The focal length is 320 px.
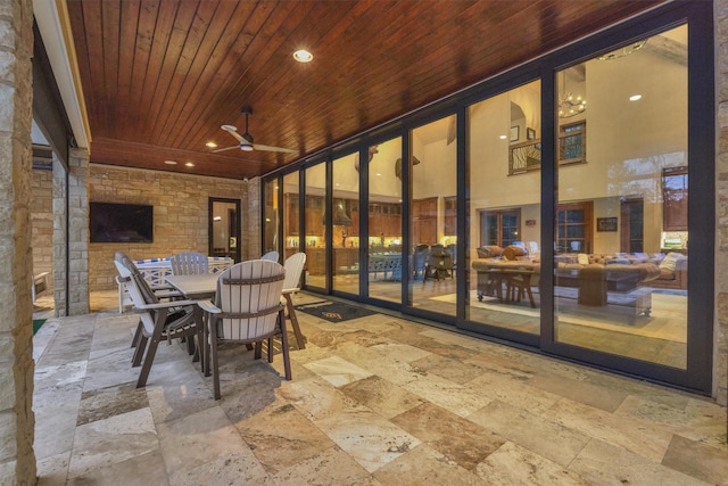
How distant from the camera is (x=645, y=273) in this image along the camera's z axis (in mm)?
2977

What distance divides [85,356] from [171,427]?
1938 mm

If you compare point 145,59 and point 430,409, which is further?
point 145,59

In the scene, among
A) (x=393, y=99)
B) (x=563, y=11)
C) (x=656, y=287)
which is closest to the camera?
(x=563, y=11)

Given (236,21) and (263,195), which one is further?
(263,195)

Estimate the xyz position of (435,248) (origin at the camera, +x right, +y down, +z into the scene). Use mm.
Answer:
(1060, 85, 4723)

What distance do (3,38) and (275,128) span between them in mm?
3839

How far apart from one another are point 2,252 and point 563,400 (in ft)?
10.4

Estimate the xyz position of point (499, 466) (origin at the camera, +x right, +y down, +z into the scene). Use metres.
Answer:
(0.68, 1.12, 1.60)

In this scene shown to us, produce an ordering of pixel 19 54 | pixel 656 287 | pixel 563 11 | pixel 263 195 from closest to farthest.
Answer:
pixel 19 54
pixel 563 11
pixel 656 287
pixel 263 195

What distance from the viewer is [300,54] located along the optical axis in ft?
9.73

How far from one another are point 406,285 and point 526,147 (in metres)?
2.42

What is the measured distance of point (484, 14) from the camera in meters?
2.45

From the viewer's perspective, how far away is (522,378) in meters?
2.58

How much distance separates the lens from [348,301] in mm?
5766

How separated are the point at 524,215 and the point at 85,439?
4.25 metres

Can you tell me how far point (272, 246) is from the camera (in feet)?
26.9

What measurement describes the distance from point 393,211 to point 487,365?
9.21 ft

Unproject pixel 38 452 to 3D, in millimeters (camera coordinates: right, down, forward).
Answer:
(-1743, 1119, 1694)

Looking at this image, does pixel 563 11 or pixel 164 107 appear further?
pixel 164 107

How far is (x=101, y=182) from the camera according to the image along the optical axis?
7129 mm

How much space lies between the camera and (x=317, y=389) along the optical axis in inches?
94.7

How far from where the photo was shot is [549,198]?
3.06 m
